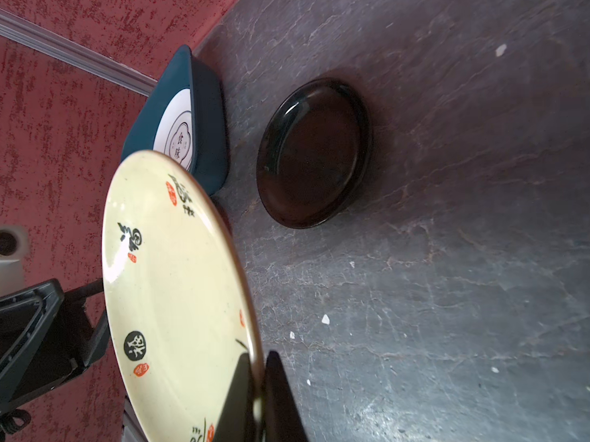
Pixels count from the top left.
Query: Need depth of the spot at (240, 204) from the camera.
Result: approximately 15.2 in
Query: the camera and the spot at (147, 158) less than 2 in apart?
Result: no
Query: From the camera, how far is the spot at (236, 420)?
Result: approximately 2.6 in
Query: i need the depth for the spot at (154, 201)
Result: approximately 5.3 in
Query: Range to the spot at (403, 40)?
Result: approximately 10.1 in
